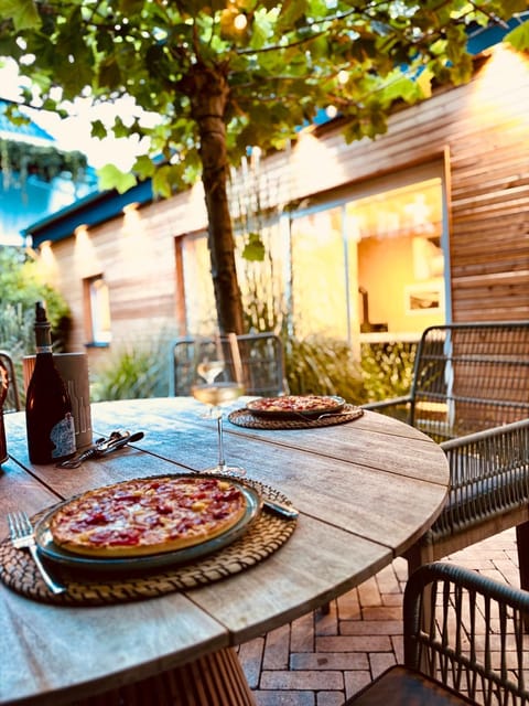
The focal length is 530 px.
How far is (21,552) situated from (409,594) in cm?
60

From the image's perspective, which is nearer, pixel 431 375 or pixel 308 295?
pixel 431 375

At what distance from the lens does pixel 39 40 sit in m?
2.19

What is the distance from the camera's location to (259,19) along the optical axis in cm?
283

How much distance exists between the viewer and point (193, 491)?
79cm

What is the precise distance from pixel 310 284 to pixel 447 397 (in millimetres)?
2644

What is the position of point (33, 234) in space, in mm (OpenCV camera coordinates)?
(-4167, -2138, 9633)

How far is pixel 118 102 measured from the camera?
2799 mm

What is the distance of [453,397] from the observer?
7.05 ft

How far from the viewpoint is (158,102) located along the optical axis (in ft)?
9.16

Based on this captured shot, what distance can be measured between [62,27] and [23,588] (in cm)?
222

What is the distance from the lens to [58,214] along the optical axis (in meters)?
8.42

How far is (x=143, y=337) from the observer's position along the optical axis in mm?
6531

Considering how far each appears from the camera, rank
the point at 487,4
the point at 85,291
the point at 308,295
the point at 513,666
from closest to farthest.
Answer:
the point at 513,666, the point at 487,4, the point at 308,295, the point at 85,291

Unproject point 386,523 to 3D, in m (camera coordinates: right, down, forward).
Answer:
(0.16, 0.23, 0.71)

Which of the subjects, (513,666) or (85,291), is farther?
(85,291)

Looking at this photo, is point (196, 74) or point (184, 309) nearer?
point (196, 74)

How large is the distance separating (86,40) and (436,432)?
226 centimetres

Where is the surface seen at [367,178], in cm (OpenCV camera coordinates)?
(82, -139, 425)

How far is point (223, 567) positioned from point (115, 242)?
7.37 metres

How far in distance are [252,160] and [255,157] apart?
156 millimetres

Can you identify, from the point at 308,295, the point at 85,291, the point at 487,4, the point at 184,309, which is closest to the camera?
the point at 487,4

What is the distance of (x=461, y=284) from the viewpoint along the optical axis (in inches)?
141
